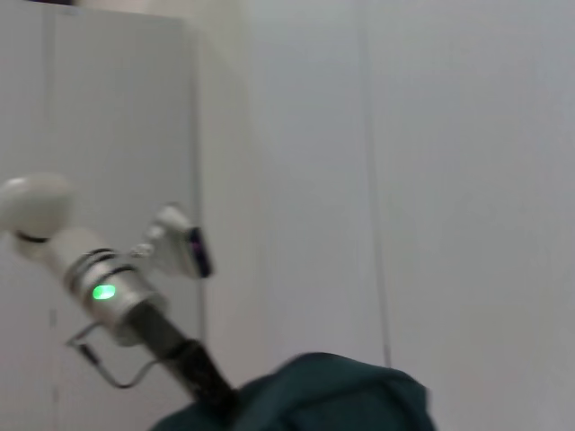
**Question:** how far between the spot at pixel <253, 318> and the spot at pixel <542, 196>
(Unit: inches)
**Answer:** ~28.3 inches

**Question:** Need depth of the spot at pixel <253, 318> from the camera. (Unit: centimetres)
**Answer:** ~113.4 centimetres

